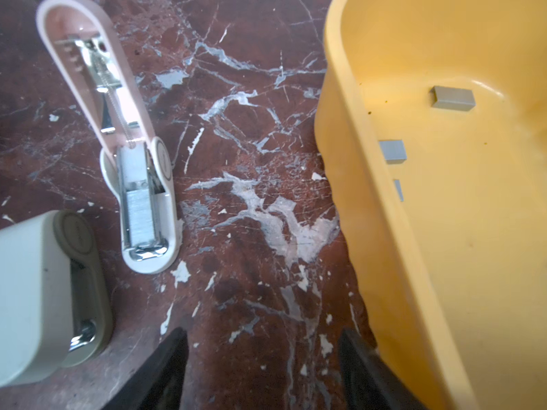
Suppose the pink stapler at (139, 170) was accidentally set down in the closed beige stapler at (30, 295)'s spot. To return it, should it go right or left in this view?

Right.

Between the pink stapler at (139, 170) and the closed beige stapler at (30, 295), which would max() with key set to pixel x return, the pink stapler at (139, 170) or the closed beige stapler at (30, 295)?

The pink stapler.

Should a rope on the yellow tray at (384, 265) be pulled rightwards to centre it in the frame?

No.

